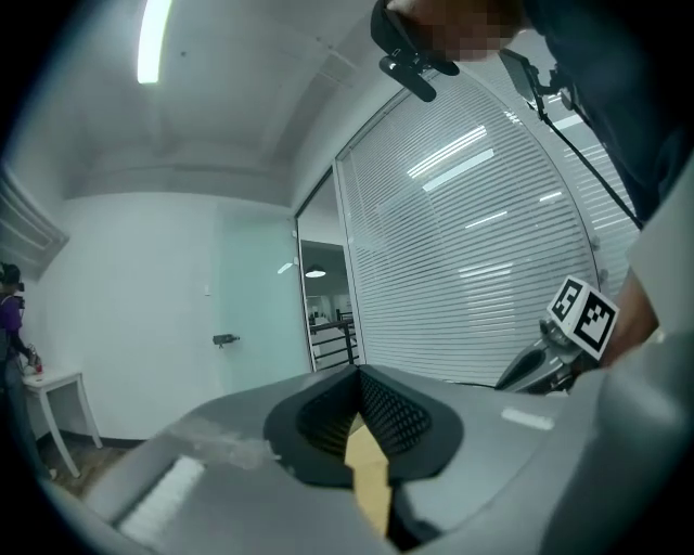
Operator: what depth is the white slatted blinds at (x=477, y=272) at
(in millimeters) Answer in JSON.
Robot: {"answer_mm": 506}
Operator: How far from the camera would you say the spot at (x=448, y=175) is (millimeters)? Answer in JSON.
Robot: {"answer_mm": 563}
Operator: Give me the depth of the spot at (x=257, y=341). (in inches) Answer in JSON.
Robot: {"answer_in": 52.7}
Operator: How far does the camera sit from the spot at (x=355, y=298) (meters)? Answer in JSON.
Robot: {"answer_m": 1.012}
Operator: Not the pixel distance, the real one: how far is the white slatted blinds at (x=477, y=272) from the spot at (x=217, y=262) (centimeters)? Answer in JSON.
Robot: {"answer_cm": 183.7}
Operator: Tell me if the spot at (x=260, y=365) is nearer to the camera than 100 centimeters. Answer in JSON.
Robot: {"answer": false}
